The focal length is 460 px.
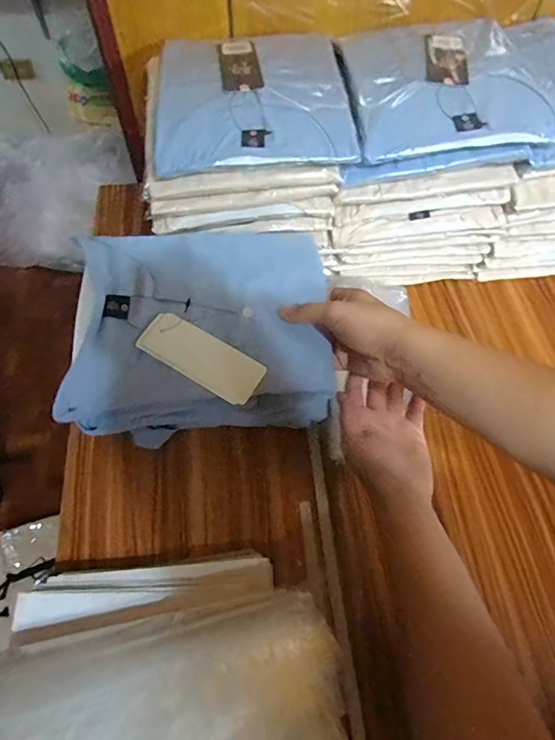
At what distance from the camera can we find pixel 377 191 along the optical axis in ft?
1.770

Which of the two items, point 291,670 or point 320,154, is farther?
point 320,154

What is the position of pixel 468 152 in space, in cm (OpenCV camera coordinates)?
(20.5, -23.4, 49.9)

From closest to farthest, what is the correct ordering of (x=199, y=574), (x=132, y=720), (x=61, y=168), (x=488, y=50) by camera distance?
(x=132, y=720), (x=199, y=574), (x=488, y=50), (x=61, y=168)

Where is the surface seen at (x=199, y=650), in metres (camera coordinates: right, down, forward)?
(-0.058, 0.209, 0.346)

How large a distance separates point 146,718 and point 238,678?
67 mm

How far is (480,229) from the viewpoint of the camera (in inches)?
23.32

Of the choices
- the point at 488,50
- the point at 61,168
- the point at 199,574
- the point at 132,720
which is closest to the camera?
the point at 132,720

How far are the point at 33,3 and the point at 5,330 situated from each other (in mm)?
1025

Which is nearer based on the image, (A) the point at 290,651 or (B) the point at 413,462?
(A) the point at 290,651

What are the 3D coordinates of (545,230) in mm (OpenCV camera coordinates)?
(352, -183, 611)

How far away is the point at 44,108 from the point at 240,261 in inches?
65.46

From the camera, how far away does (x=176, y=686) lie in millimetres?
332

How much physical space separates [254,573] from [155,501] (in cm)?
13.9

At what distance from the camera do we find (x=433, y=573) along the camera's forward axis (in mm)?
421

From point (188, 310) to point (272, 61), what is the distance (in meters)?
0.312

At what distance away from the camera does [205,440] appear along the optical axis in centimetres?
55.0

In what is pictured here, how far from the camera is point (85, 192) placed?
1591 millimetres

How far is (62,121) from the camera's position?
1.739 m

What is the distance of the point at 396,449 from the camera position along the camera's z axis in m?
0.468

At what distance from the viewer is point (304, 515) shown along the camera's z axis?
0.522 m

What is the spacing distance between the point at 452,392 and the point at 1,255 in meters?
1.649

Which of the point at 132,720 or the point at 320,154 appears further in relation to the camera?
the point at 320,154
